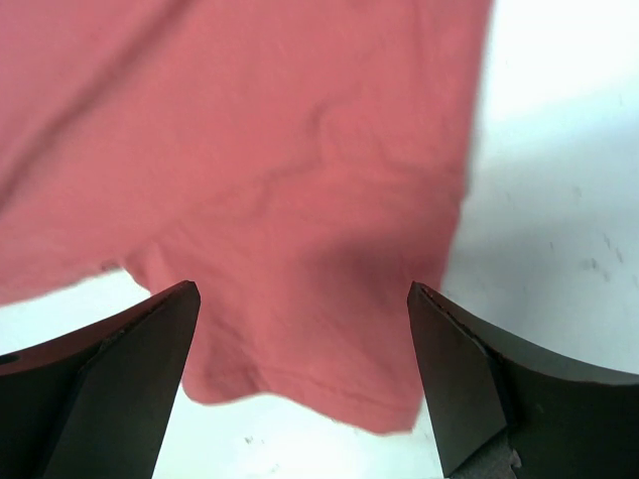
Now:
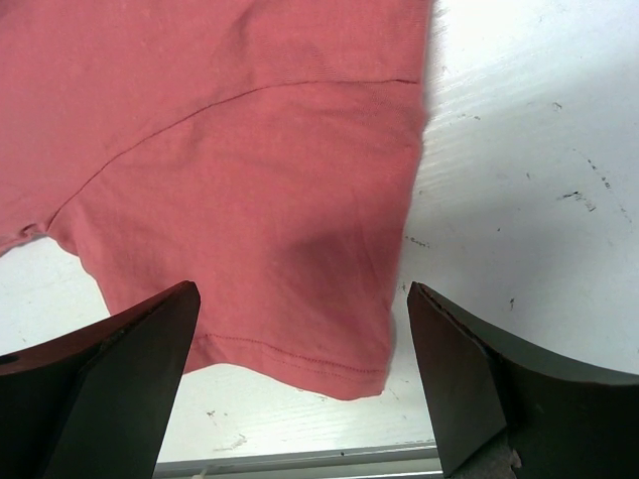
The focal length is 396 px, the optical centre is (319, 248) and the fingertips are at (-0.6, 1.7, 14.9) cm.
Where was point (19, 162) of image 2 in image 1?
[111, 208]
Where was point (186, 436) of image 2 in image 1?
[224, 460]
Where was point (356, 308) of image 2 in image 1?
[393, 351]
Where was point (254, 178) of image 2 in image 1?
[312, 234]
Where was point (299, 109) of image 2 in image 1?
[358, 181]
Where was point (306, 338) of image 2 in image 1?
[346, 375]
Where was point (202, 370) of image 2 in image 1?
[248, 400]
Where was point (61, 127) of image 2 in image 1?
[151, 182]
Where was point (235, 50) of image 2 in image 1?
[308, 133]
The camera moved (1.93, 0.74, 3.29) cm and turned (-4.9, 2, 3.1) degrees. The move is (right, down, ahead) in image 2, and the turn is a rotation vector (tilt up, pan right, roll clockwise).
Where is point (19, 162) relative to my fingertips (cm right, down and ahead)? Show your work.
Match in image 1: (111, 208)
Lens distortion: small
Corrected for the turn = (111, 208) rotated by (4.9, -2, -3.1) degrees = (88, 184)
Parallax in x = 88 - 19 = 69 px
Pixels from centre = 88 - 319 = -231 px
Depth = (focal length × move right - pixels from centre × move ahead) / parallax = (396 × 1.93 - (-231) × 3.29) / 69 = (764.28 - (-759.99)) / 69 = 1524.27 / 69 = 22.1 cm
Right of the camera ≈ -17.0 cm
Down from the camera ≈ -4.8 cm
Offset = (right, down, depth) - fingertips = (-17.0, -4.8, 22.1) - (-0.6, 1.7, 14.9) = (-16.4, -6.5, 7.2) cm
If I closed now, would that point be between the fingertips? no
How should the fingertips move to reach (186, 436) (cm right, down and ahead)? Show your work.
Match in image 1: (224, 460)
Lens distortion: small
Corrected for the turn = (224, 460) rotated by (4.9, -2, -3.1) degrees = (224, 425)
Parallax in x = 224 - 186 = 38 px
Pixels from centre = 224 - 319 = -95 px
Depth = (focal length × move right - pixels from centre × move ahead) / parallax = (396 × 1.93 - (-95) × 3.29) / 38 = (764.28 - (-312.55)) / 38 = 1076.83 / 38 = 28.3 cm
Right of the camera = (x - centre x) × depth / focal length = (186 - 319) × 28.3 / 396 = -9.5 cm
Down from the camera = (y - centre y) × depth / focal length = (436 - 248) × 28.3 / 396 = 13.4 cm
Offset = (right, down, depth) - fingertips = (-9.5, 13.4, 28.3) - (-0.6, 1.7, 14.9) = (-8.9, 11.7, 13.4) cm
If I closed now, would that point be between the fingertips? no
